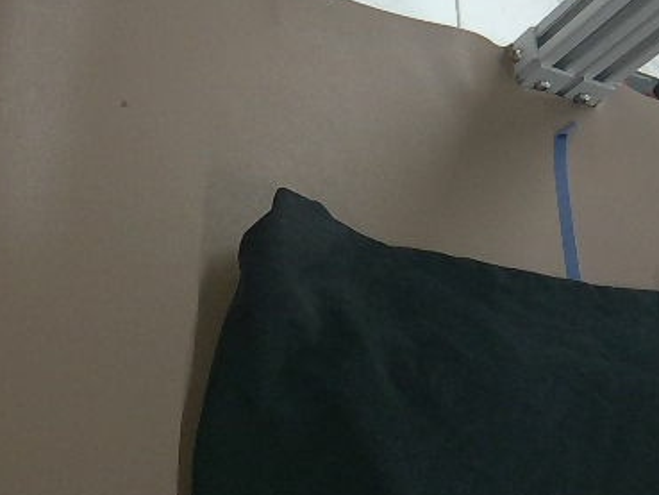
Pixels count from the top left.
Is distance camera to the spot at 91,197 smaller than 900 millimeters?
Yes.
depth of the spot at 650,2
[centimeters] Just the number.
47.4
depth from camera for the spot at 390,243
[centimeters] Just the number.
45.9
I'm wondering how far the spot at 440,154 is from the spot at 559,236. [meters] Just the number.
0.090
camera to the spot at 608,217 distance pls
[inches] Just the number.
21.2
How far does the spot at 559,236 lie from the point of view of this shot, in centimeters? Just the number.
51.6
